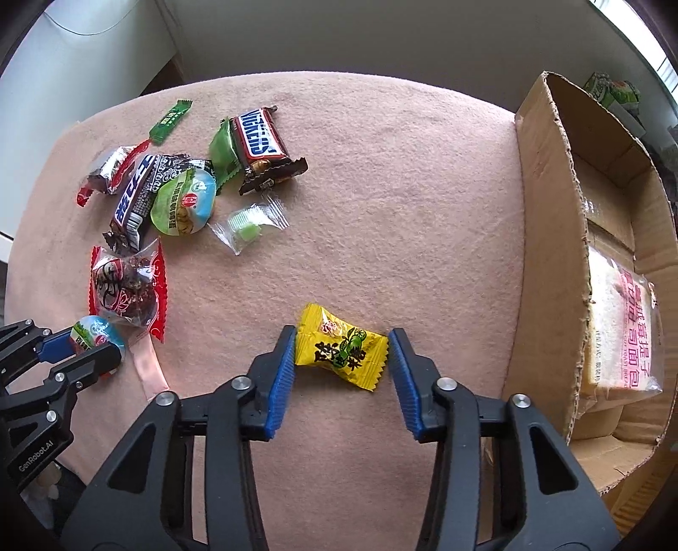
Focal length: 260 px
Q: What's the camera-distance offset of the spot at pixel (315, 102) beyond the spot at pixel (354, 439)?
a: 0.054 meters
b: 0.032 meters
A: a
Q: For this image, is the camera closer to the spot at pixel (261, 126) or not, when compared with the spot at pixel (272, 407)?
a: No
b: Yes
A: a
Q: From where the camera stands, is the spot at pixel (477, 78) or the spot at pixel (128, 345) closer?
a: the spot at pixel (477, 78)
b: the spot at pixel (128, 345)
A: b
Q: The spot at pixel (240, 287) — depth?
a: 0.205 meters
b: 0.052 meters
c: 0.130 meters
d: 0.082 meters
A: c
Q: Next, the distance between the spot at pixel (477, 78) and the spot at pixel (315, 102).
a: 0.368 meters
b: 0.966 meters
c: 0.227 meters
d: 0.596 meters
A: d
